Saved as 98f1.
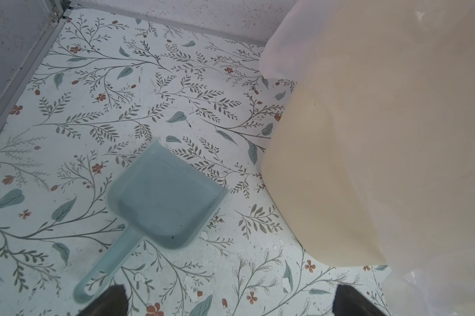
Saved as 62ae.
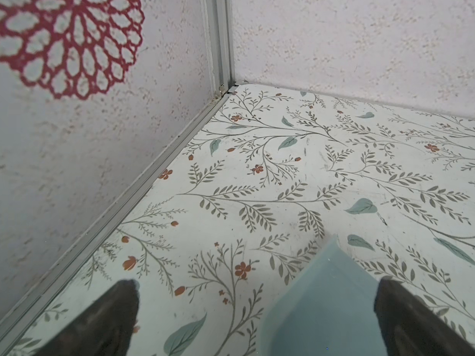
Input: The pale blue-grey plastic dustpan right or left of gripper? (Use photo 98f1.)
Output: Left
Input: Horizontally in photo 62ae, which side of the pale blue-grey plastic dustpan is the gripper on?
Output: Left
